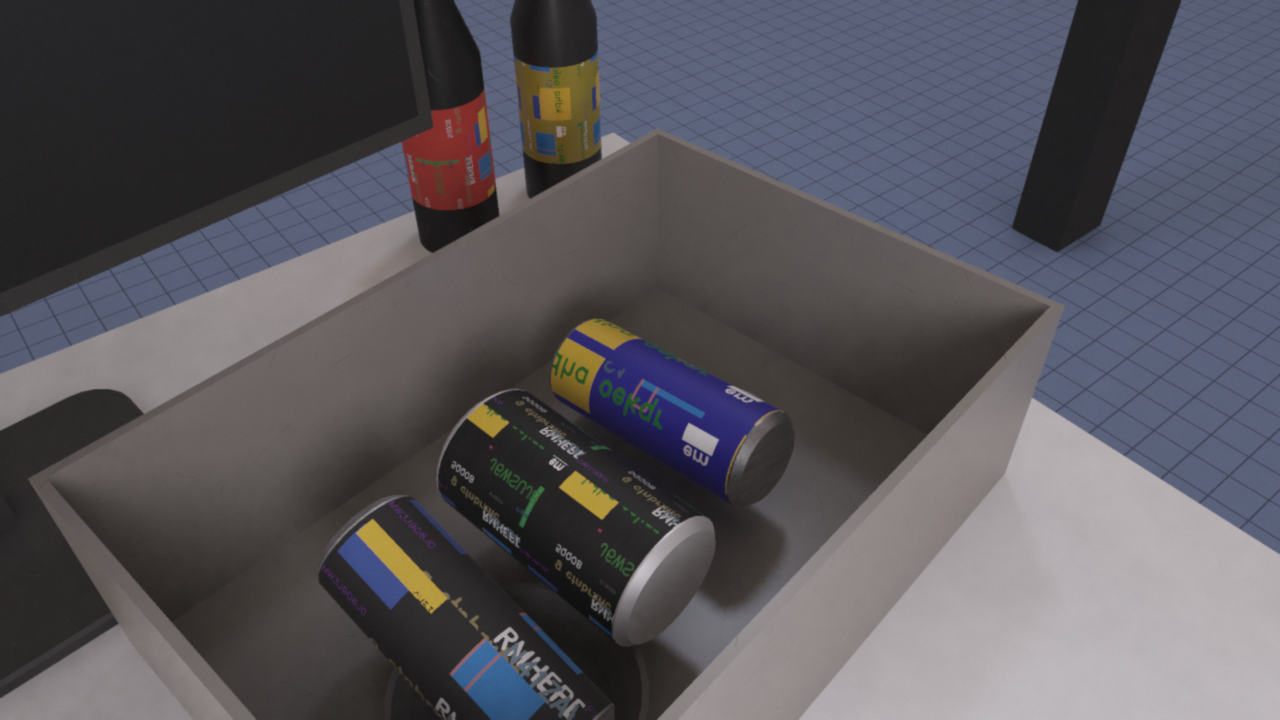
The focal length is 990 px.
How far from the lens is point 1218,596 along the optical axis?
0.49m

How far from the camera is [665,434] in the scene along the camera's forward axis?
499 mm

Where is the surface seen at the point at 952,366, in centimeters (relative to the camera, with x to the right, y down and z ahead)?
(16.8, 0.4, 53.5)

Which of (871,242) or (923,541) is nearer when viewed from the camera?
(923,541)

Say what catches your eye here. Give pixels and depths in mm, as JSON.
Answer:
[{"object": "can", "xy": [576, 515], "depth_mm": 419}]

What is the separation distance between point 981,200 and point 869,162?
23.2cm

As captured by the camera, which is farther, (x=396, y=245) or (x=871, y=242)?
(x=396, y=245)

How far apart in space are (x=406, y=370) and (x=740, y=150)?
1.57m

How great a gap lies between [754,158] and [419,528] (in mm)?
1663

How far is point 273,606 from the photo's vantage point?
48.9 cm

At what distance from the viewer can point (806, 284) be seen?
1.900 ft

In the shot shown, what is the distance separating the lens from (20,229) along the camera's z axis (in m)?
0.44

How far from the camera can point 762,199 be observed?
569 millimetres

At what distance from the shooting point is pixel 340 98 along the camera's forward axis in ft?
1.73

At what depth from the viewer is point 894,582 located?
46.7cm

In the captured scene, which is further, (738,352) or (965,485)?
(738,352)

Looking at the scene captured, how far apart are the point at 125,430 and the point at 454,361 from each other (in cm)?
18.0

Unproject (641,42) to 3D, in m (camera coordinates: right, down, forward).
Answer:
(0.004, -0.763, 2.386)
